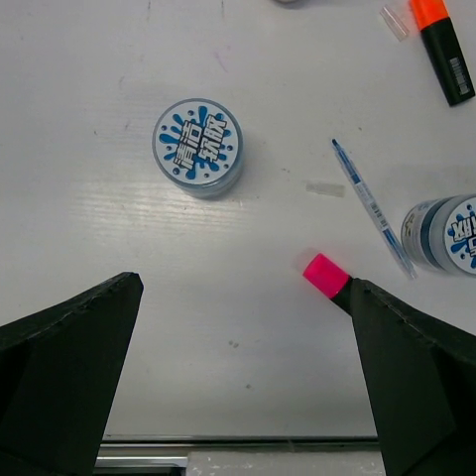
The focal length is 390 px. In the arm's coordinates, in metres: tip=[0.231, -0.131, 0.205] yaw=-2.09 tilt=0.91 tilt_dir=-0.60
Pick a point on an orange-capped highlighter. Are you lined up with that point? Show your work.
Orange-capped highlighter: pixel (438, 35)
Spot straight below the gripper: (230, 265)
Error right in the image: about 0.180 m
Error up in the image: about 0.202 m
Image right, in the arm's axes = (cos(yaw), sin(yaw)) = (cos(-2.09), sin(-2.09)) = (-0.496, -0.868)
Image up, in the arm's axes = (-sin(yaw), cos(yaw)) = (0.868, -0.496)
Move = error right * image right + error up * image up = 0.180 * (-0.496, -0.868) + 0.202 * (0.868, -0.496) = (0.086, -0.256) m
Target = tip + move = (0.231, -0.131) + (0.086, -0.256) = (0.317, -0.387) m
Length of the move = sqrt(0.086^2 + (-0.256)^2) = 0.270 m
Lined up (within 0.02 m)? 0.270 >= 0.02, so no
